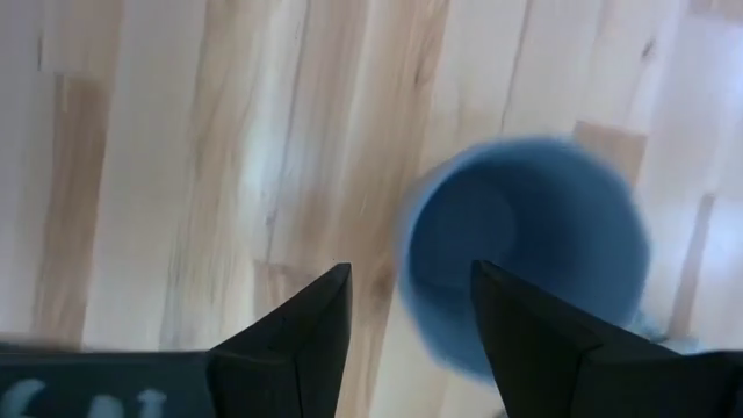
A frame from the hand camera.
**For alignment with the grey-blue mug, what lateral step should the arm take?
(A) right by 0.073m
(B) left by 0.073m**
A

**What's the approach distance from the fingertips to the grey-blue mug?
(A) 0.105m
(B) 0.072m
(C) 0.049m**
A

